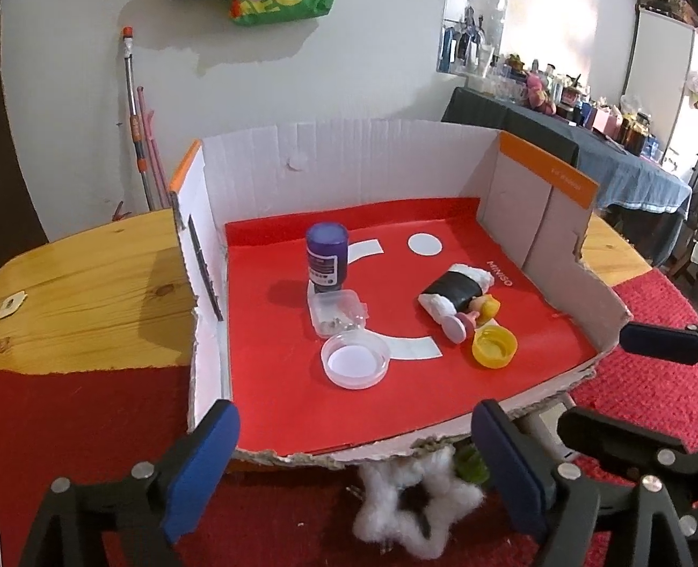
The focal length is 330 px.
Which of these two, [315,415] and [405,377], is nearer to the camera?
[315,415]

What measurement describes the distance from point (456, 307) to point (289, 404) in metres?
0.128

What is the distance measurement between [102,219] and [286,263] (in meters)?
1.312

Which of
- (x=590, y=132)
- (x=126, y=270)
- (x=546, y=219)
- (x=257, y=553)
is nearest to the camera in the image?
(x=257, y=553)

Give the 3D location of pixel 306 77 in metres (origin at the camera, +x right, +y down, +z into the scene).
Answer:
(-0.155, -0.749, 1.013)

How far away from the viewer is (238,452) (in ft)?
0.378

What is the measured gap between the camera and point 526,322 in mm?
224

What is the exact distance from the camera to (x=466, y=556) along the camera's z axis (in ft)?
0.371

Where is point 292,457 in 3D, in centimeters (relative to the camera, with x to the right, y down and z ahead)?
(-2.3, 6.9, 11.7)

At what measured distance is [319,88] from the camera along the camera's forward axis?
105.6 centimetres

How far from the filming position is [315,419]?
6.60 inches

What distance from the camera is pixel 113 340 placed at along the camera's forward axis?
212 millimetres

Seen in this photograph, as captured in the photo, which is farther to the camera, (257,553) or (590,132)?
(590,132)

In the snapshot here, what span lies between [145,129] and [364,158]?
1.060 meters

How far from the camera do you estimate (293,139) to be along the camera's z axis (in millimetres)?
247

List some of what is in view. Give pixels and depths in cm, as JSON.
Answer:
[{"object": "white fluffy star", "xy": [416, 506], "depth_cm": 13.1}]

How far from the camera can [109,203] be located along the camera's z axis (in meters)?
1.060

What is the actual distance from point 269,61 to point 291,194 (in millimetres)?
996
